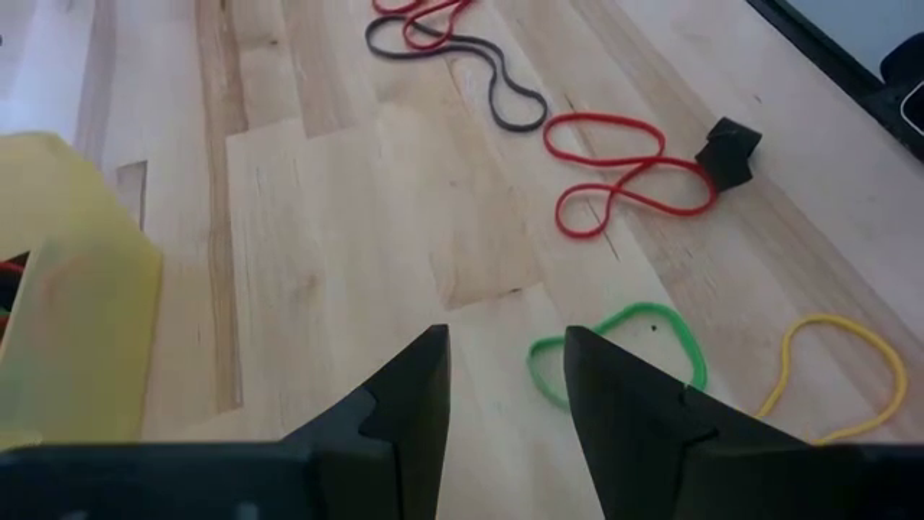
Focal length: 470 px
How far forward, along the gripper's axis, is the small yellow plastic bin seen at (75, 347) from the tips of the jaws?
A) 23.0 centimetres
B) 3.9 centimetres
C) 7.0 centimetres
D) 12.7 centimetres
B) 3.9 centimetres
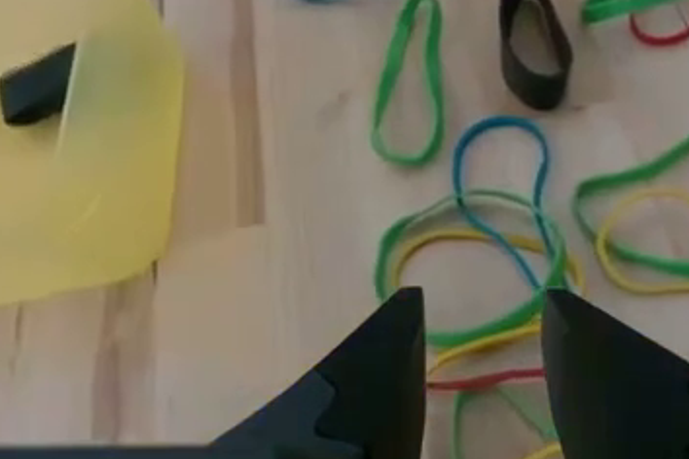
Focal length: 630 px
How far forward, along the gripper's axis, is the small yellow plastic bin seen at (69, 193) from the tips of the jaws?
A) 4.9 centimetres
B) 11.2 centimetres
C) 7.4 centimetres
C) 7.4 centimetres
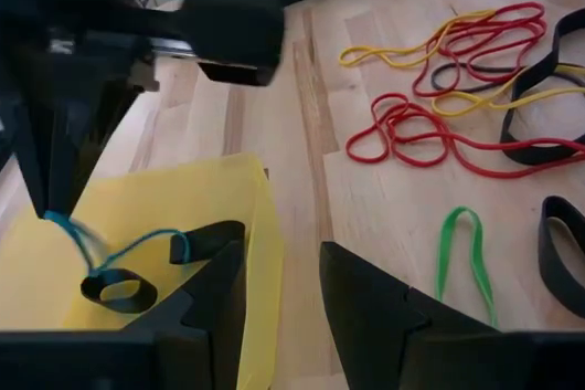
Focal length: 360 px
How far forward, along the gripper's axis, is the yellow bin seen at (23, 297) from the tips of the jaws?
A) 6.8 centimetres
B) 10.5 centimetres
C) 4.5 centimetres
B) 10.5 centimetres
